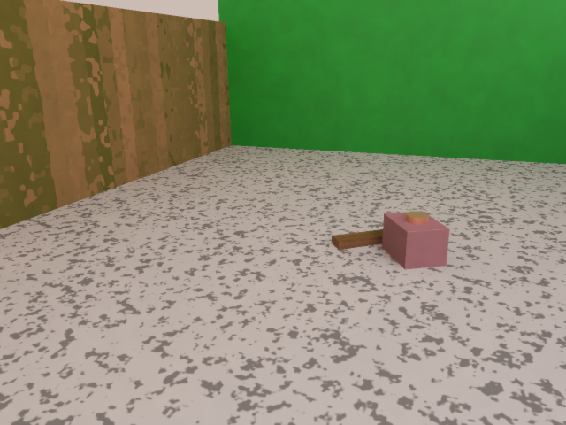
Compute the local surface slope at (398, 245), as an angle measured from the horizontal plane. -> 90°
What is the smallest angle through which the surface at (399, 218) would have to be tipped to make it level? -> 1°
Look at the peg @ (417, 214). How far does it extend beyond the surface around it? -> 0.3 inches
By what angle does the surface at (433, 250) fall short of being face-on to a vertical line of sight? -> 90°
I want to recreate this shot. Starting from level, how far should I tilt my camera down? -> 18°
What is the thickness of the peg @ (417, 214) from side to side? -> 1.0 inches
